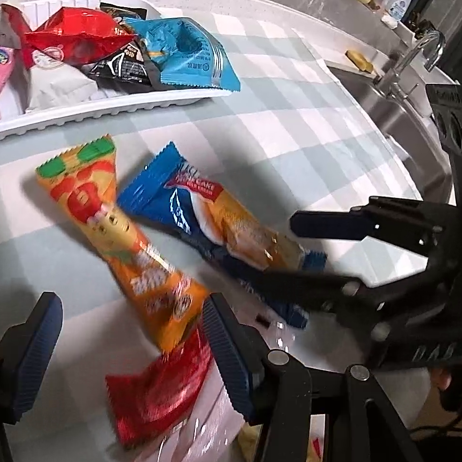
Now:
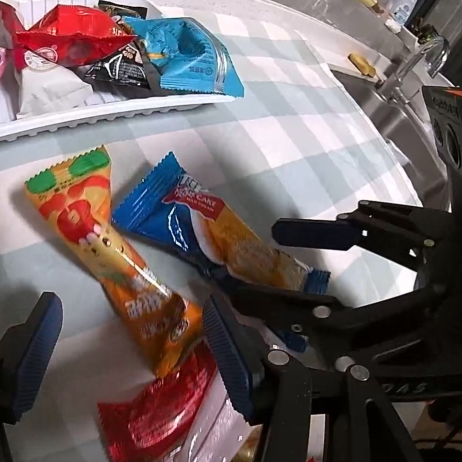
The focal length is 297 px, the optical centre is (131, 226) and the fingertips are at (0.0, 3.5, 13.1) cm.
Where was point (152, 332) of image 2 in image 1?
[156, 308]
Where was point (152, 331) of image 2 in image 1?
[157, 306]
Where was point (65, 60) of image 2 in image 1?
[71, 58]
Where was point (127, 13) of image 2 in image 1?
[127, 14]
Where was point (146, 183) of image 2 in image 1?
[149, 171]
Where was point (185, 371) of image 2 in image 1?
[190, 346]
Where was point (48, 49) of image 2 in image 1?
[54, 48]
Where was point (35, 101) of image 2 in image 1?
[43, 96]
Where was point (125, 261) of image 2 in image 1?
[130, 238]
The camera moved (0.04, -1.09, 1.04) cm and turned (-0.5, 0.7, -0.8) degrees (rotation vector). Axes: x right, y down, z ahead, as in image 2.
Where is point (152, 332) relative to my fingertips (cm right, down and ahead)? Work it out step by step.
Same point in image 1: (156, 308)
Lens distortion: too large to triangulate
Depth by eye ≈ 13.5 cm
Right of the camera ≈ 1.0 cm
Down from the camera ≈ 5.1 cm
Offset = (right, down, depth) − fingertips = (1.0, 5.1, 13.5) − (0.0, 3.5, 13.1) = (1.0, 1.6, 0.4) cm
Would closing now pinch that exact spot? maybe
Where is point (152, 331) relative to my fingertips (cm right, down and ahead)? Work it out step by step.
Same point in image 1: (157, 306)
Lens distortion: small
Without the rotation = (157, 306) rotated by (0.5, -0.7, 0.8) degrees = (152, 303)
Parallax in y = 303 − 331 = -28 px
Pixels from centre = 303 − 226 = 77 px
Depth = (focal length × move down − pixels from centre × move ahead) / parallax = (297 × (-1.09) − 77 × 1.04) / (-28) = (-323.73 − 80.08) / (-28) = -403.81 / (-28) = 14.4 cm
Right of the camera ≈ 1.1 cm
Down from the camera ≈ 5.4 cm
Offset = (right, down, depth) − fingertips = (1.1, 5.4, 14.4) − (0.0, 3.5, 13.1) = (1.1, 1.9, 1.3) cm
Would closing now pinch that exact spot? no
